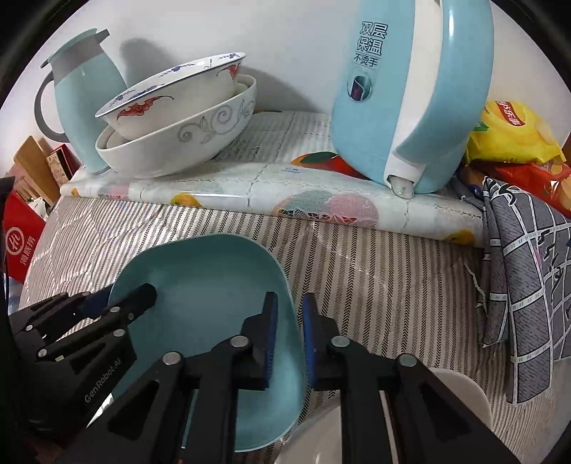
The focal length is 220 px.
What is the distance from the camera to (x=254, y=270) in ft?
0.476

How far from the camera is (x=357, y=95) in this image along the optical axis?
0.458ft

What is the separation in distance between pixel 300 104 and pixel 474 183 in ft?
0.822

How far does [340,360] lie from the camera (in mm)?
70

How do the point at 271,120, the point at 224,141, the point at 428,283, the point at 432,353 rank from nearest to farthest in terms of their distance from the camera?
1. the point at 432,353
2. the point at 428,283
3. the point at 224,141
4. the point at 271,120

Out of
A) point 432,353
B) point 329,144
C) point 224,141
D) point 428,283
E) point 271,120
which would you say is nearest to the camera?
point 432,353

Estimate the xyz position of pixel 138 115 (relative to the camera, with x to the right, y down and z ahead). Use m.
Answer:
(-0.127, -0.107, 0.127)

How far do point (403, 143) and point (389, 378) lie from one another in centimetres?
13.2

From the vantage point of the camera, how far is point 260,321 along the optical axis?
3.60 inches

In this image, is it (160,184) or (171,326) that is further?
(160,184)

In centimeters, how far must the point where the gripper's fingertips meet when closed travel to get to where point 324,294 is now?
3.2

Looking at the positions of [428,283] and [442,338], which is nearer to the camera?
[442,338]

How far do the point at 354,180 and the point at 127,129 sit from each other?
21.1cm

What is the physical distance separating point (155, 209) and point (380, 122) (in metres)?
0.225

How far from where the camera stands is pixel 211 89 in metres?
0.149

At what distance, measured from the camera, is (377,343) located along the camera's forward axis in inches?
5.19

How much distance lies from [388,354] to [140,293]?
184 mm

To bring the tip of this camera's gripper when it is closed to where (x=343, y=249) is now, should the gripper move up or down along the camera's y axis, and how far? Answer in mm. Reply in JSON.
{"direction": "up", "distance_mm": 32}

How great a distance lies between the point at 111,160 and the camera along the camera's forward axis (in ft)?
0.481

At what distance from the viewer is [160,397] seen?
0.147 feet

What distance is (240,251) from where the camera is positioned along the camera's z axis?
14.6 centimetres

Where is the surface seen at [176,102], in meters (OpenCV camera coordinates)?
(-0.093, -0.116, 0.135)

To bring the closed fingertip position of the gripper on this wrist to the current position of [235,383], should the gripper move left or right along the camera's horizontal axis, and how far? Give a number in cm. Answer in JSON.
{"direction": "left", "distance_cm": 1.9}

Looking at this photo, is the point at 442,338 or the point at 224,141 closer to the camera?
the point at 442,338

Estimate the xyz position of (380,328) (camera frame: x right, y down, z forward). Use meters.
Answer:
(0.063, 0.060, 0.137)

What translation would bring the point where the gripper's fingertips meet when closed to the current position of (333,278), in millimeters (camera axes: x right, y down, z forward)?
(30, -11, 27)

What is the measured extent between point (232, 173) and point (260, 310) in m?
0.122
